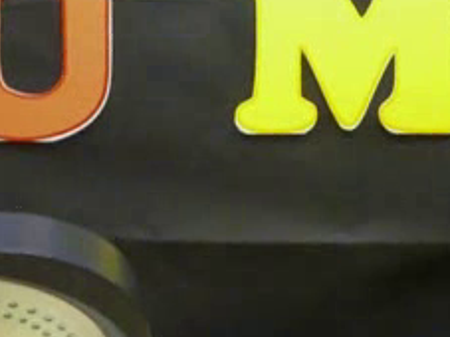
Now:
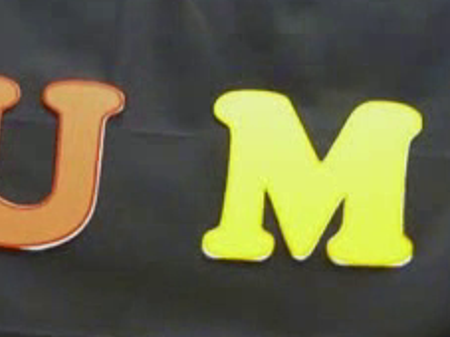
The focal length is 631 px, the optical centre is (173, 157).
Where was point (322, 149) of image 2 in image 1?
[362, 2]
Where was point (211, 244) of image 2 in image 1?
[245, 118]
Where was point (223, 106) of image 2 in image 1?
out of view
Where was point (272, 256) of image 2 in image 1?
[317, 128]
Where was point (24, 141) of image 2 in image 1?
[28, 24]
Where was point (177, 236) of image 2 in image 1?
[206, 111]
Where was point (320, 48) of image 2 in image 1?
out of view
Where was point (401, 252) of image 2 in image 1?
out of view
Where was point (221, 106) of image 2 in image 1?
out of view
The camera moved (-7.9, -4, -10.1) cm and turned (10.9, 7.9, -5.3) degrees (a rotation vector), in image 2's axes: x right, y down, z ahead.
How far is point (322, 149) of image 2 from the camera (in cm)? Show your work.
Match in image 1: (362, 2)
Lens distortion: too large to triangulate
Estimated depth ≈ 95.0 cm
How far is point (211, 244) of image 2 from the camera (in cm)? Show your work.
Match in image 1: (245, 118)
Lens distortion: too large to triangulate
Estimated depth ≈ 93.3 cm
